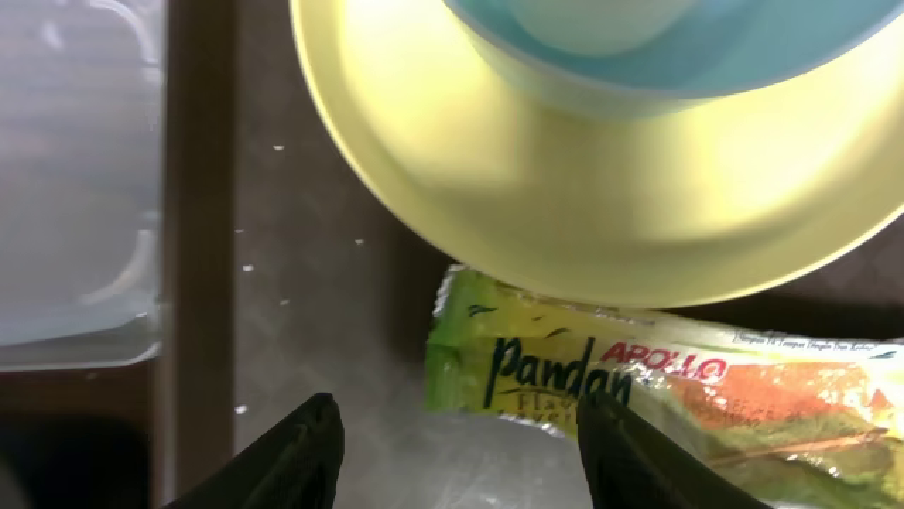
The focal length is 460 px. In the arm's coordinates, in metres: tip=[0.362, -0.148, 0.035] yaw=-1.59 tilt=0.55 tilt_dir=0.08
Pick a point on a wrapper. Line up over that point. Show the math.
Wrapper: pixel (664, 389)
Where the gripper would land: (459, 384)
Offset right in the picture ≈ 0.058 m
Offset up in the picture ≈ -0.001 m
Picture right, in the arm's axes = (cos(yaw), sin(yaw)) = (cos(-1.59), sin(-1.59)) = (-0.019, -1.000)
Picture up, in the arm's axes = (-sin(yaw), cos(yaw)) = (1.000, -0.019)
Move = offset right * picture right + offset up * picture up = 0.058 * (-0.019, -1.000) + (-0.001) * (1.000, -0.019) = (-0.002, -0.058) m
Goal = tip + move = (0.362, -0.148) + (-0.002, -0.058) = (0.360, -0.206) m
Length of the move = sqrt((-0.002)^2 + (-0.058)^2) = 0.058 m
Lined up before the move (within 0.02 m)? 0.058 >= 0.02, so no
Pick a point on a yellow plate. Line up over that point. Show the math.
Yellow plate: pixel (565, 212)
Where the gripper would land: (459, 384)
Offset right in the picture ≈ 0.031 m
Offset up in the picture ≈ 0.050 m
Picture right, in the arm's axes = (cos(yaw), sin(yaw)) = (cos(-1.59), sin(-1.59)) = (-0.019, -1.000)
Picture up, in the arm's axes = (-sin(yaw), cos(yaw)) = (1.000, -0.019)
Move = offset right * picture right + offset up * picture up = 0.031 * (-0.019, -1.000) + 0.050 * (1.000, -0.019) = (0.049, -0.032) m
Goal = tip + move = (0.362, -0.148) + (0.049, -0.032) = (0.411, -0.180) m
Length of the move = sqrt(0.049^2 + (-0.032)^2) = 0.059 m
Lined up before the move (within 0.02 m)? 0.059 >= 0.02, so no
